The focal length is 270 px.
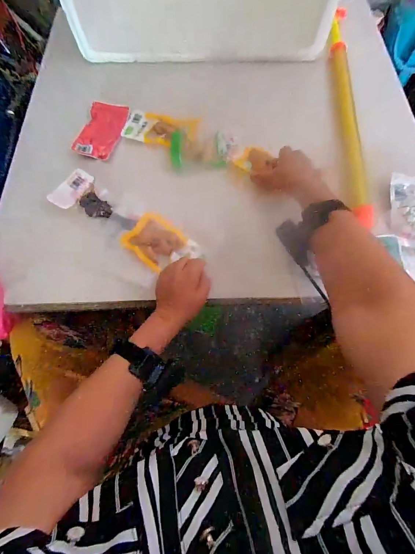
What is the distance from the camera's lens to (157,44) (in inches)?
23.70

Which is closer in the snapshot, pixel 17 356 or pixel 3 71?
pixel 17 356

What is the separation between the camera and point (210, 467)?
23.1 centimetres

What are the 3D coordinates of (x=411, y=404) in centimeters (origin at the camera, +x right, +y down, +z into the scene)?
(13.6, 8.5, 18.2)

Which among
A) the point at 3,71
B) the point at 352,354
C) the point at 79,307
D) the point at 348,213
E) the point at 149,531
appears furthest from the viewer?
the point at 3,71

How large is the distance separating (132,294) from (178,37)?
0.582 metres

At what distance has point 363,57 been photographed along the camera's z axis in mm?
637

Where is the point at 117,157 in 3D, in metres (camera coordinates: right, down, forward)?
(-0.171, -0.227, 0.517)

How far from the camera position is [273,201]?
1.555ft

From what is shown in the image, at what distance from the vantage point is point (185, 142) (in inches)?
20.68

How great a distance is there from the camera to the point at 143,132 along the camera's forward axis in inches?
21.28

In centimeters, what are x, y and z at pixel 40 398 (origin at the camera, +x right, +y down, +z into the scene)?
(-25.3, 18.4, 41.3)

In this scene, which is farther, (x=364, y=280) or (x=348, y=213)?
(x=348, y=213)

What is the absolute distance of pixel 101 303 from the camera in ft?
1.405

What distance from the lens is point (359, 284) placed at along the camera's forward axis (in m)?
0.303

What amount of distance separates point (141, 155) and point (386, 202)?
0.453 m

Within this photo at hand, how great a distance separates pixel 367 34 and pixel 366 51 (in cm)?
6.3

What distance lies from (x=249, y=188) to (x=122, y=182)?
228mm

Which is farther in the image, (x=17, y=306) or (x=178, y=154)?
(x=178, y=154)

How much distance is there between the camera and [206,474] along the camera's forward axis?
0.226m

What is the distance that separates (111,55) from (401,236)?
0.696 meters

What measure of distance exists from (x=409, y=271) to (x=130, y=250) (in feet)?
1.440

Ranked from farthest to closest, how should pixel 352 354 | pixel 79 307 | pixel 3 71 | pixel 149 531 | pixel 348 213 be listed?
1. pixel 3 71
2. pixel 79 307
3. pixel 348 213
4. pixel 352 354
5. pixel 149 531
